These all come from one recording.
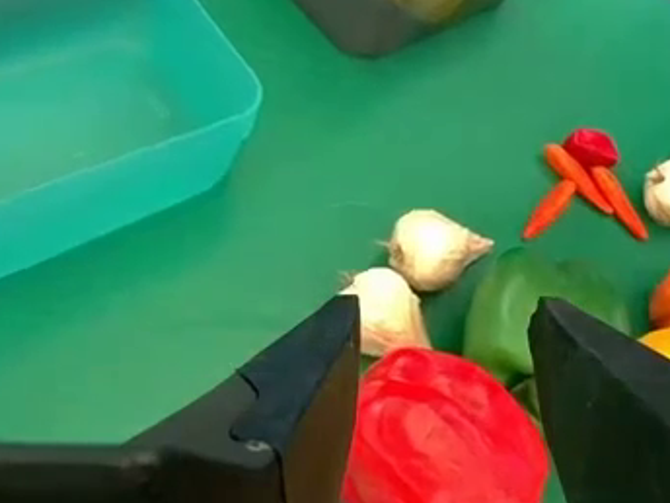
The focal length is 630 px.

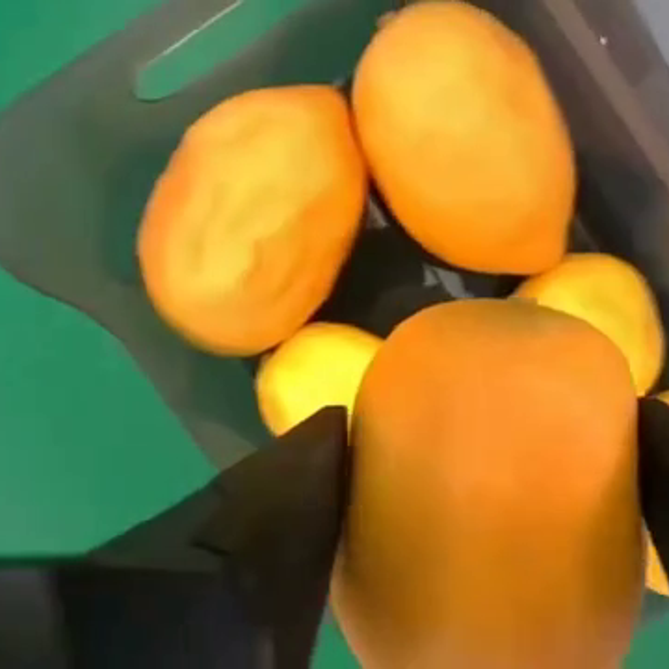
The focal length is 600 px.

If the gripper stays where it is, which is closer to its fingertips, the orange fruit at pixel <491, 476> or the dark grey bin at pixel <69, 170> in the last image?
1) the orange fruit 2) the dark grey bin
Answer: 1) the orange fruit
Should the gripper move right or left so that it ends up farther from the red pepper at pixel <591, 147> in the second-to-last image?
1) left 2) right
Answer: 1) left
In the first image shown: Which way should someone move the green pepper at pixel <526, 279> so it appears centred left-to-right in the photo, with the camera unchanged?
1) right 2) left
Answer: 2) left
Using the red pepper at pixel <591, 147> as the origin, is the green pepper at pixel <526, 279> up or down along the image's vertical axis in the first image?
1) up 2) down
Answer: 2) down
